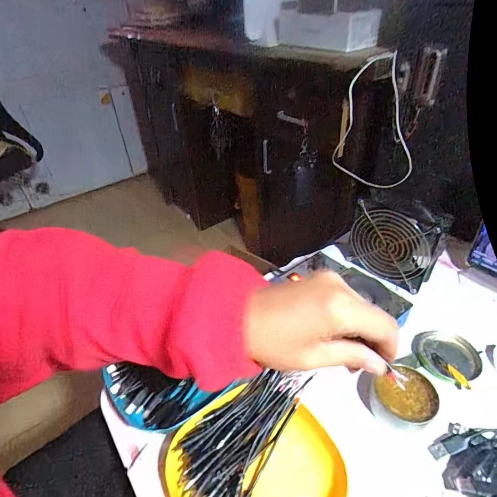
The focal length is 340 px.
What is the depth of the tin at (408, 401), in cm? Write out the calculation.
Edges: (368, 398), (439, 398)
Real span: about 7.3 cm
Apparent span = 439 - 368 = 71 px
Depth = focal length * real span / apparent span = 340 * 7.3 / 71 = 35.0 cm
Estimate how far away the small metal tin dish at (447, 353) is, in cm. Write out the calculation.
Edges: (411, 347), (482, 365)
Real span: about 8.7 cm
Apparent span = sqrt((482 - 411)^2 + (365 - 347)^2) = 73 px
Depth = focal length * real span / apparent span = 340 * 8.7 / 73 = 40.5 cm
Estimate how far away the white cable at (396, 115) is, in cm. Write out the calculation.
Edges: (371, 56), (390, 188)
Real span: about 23.9 cm
Apparent span = sqrt((390 - 371)^2 + (188 - 56)^2) = 133 px
Depth = focal length * real span / apparent span = 340 * 23.9 / 133 = 61.1 cm
